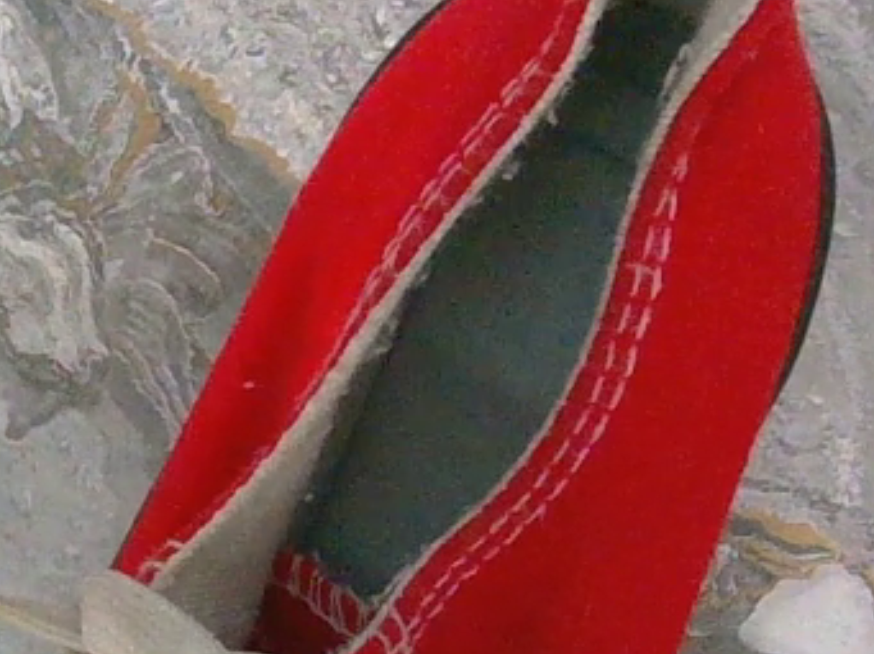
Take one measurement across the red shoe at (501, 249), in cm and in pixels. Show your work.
Actual size: about 6.0 cm
Edge pixels: (324, 162), (778, 387)
Apparent size = sqrt((778 - 324)^2 + (387 - 162)^2) = 507 px
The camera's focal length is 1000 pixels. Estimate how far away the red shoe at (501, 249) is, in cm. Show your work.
Depth = focal length * actual size / apparent size = 1000 * 6.0 / 507 = 11.8 cm
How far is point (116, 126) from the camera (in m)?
0.169
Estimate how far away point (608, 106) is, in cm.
9.8
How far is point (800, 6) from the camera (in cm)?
15.0
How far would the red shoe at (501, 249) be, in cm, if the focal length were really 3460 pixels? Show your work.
Depth = focal length * actual size / apparent size = 3460 * 6.0 / 507 = 40.9 cm
